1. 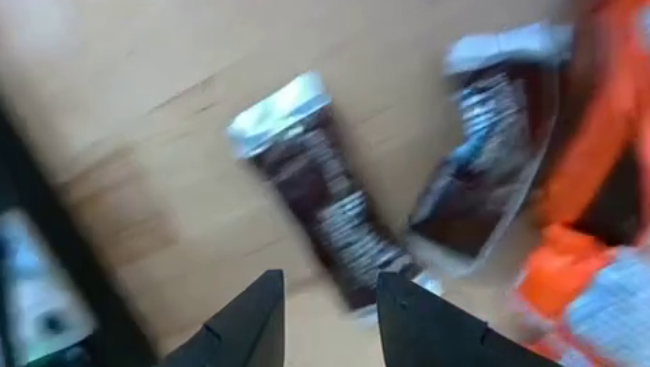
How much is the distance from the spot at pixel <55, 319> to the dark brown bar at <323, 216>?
9.6cm.
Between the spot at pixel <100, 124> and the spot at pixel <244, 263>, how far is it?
6.9cm.
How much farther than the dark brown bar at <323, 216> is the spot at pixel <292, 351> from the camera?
2.6cm.
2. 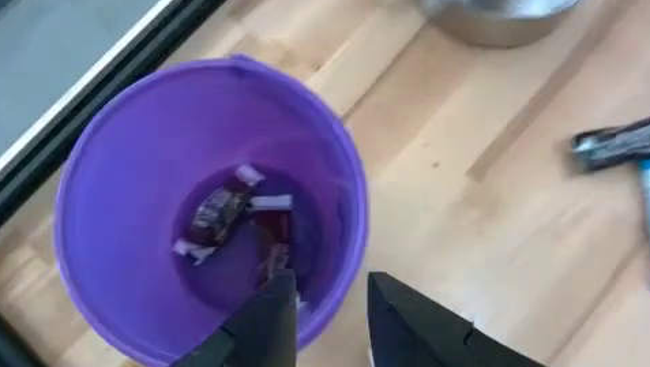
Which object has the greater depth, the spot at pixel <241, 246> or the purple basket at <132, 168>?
The spot at pixel <241, 246>.
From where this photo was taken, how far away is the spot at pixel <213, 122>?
26.1cm.
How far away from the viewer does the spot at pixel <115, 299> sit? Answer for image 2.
21.1cm.
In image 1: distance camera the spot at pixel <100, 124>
14.6cm.
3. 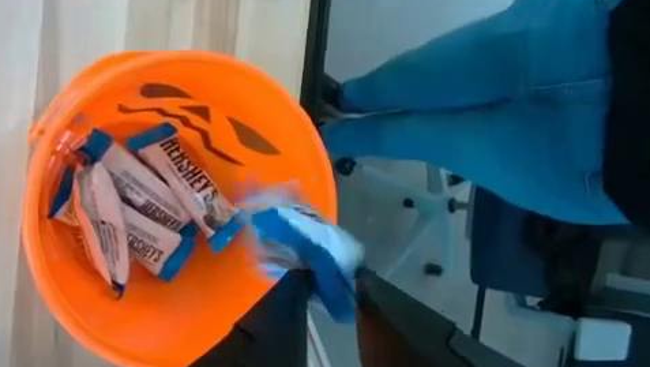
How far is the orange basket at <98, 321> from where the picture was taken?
18.0cm.
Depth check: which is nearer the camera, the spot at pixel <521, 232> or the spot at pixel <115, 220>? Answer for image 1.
The spot at pixel <521, 232>.
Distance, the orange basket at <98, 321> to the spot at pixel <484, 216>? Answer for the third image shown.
113.2cm.
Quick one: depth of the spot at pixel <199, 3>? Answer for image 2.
34.0cm.
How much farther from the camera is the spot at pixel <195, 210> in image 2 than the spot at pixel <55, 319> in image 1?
16.6cm.
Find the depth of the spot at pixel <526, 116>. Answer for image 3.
74.2cm.
